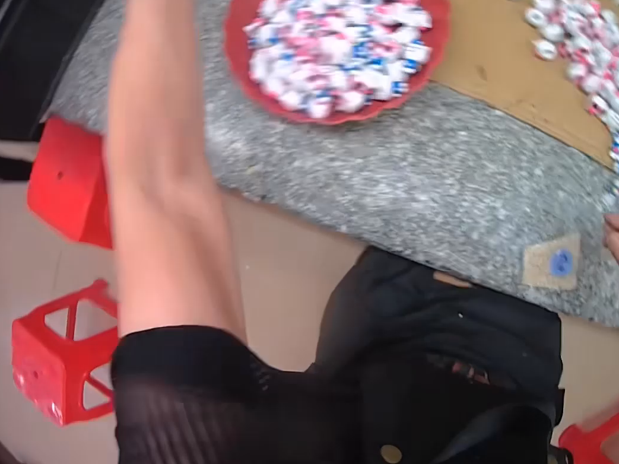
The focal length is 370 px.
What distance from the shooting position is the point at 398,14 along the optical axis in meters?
0.329

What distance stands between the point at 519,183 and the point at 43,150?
3.440 feet

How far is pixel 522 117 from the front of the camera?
1.105 ft

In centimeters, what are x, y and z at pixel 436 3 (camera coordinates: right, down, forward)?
(13.5, -23.5, 31.1)

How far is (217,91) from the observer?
0.409 m

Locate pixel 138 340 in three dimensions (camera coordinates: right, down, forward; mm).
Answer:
(-94, 62, 181)

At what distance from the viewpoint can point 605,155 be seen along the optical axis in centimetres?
30.9

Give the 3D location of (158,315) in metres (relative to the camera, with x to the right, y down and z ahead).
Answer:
(-0.080, 0.046, 0.181)

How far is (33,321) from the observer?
33.85 inches

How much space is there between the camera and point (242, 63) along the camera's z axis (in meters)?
0.361

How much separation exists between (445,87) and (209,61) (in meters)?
0.284

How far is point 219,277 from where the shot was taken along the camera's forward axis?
0.221 metres

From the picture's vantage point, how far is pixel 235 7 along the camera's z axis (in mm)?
361

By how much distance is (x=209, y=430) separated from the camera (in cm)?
15.5
